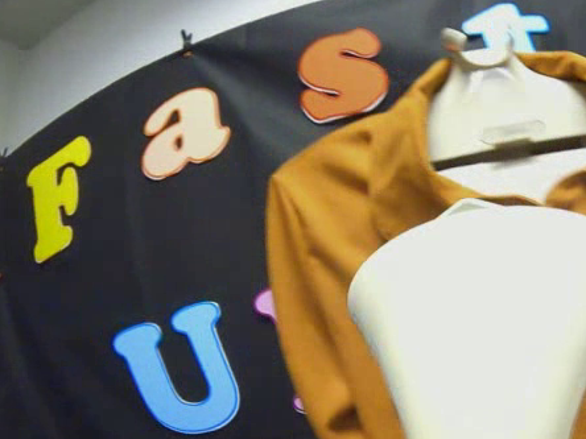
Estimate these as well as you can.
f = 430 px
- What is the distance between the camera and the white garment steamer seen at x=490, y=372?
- 10.1 centimetres
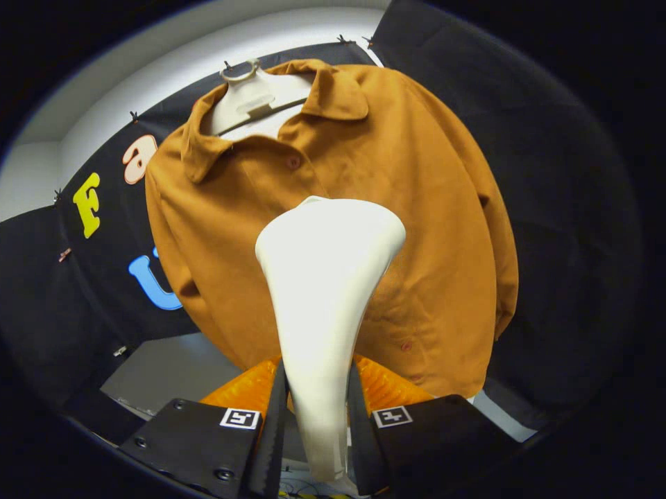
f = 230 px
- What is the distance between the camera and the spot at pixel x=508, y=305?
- 30.6 centimetres
